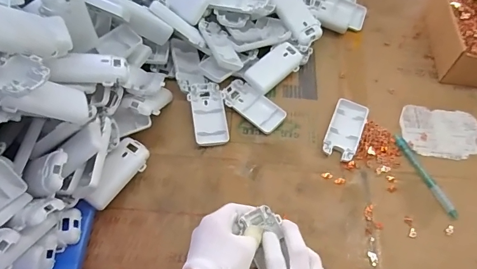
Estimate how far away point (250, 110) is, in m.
0.54
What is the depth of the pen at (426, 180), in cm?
51.2
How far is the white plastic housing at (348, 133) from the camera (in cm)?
53.6
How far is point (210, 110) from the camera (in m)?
0.53
